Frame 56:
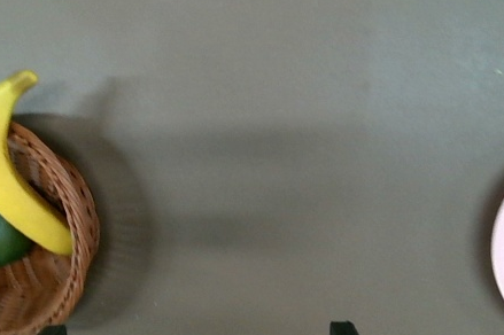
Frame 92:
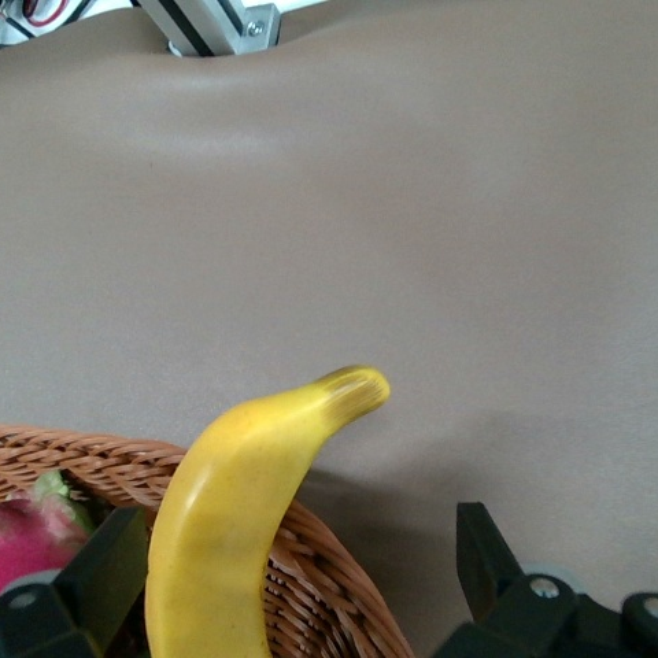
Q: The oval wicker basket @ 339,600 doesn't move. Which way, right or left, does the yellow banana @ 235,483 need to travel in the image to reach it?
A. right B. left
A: A
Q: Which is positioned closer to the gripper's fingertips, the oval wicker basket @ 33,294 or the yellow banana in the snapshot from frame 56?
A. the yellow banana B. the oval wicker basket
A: A
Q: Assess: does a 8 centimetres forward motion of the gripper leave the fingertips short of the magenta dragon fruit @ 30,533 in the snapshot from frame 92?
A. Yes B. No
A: B
